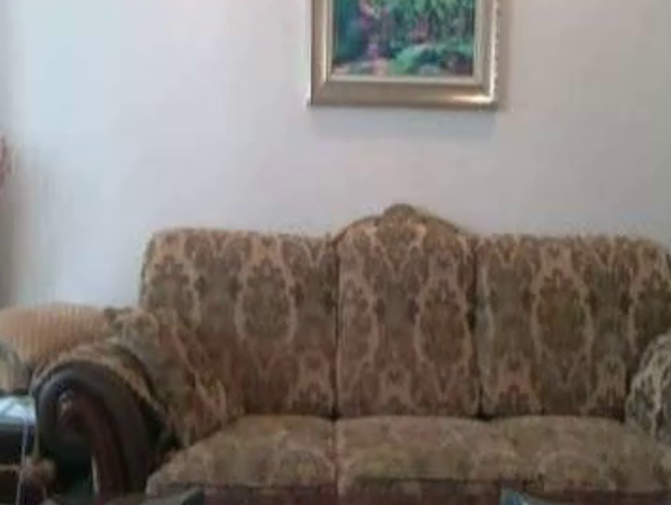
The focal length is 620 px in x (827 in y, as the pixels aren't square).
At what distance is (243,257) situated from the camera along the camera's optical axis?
238.8 cm

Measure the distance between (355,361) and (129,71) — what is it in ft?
4.455

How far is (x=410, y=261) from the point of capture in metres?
2.415

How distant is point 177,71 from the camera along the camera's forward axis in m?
2.676

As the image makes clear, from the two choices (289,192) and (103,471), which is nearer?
(103,471)

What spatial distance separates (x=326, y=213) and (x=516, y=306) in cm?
85.1

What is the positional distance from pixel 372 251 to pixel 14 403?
4.335ft

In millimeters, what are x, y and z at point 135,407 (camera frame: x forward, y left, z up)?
(1770, 589, -338)

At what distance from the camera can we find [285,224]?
8.821 feet

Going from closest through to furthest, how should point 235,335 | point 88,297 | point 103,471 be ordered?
point 103,471
point 235,335
point 88,297

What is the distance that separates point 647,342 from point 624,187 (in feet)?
1.986

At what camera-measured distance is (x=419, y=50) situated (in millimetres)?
2699

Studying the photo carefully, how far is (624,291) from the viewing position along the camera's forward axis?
2371 mm

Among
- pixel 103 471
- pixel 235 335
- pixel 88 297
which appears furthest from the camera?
pixel 88 297

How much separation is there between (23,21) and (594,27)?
246.5cm

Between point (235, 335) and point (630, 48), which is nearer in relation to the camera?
point (235, 335)

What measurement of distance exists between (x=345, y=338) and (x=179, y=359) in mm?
683

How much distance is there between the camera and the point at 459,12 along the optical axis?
2.693m

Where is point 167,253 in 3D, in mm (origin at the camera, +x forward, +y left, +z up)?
(2377, 655, -2)

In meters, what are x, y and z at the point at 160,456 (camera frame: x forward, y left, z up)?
(1.802, 0.527, -0.456)

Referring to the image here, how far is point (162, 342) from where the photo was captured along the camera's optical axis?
1927mm

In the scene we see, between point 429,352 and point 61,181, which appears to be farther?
point 61,181

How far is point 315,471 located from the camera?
174.1 cm
